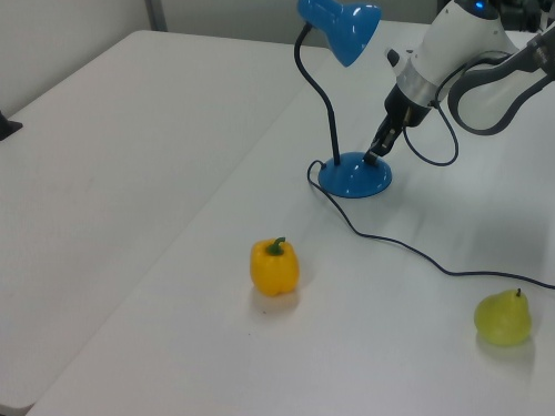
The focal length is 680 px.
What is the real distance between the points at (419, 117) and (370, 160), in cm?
14.7
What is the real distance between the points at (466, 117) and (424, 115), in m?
0.162
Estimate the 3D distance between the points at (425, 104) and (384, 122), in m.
0.096
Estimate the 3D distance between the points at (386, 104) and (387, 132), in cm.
4.7
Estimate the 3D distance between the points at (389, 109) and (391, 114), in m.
0.010
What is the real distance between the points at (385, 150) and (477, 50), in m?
0.231
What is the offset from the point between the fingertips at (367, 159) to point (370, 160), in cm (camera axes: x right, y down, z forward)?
0.4, 0.3, -1.6
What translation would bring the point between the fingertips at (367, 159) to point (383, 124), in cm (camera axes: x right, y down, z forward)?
2.5, -5.5, -8.1
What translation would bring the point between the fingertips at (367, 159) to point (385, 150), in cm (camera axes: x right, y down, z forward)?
2.8, -0.9, -10.0
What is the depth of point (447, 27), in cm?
101.8
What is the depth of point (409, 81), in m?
1.092
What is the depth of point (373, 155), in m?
1.231
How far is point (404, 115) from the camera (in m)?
1.132
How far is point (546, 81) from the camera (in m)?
0.940
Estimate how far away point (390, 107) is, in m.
1.141
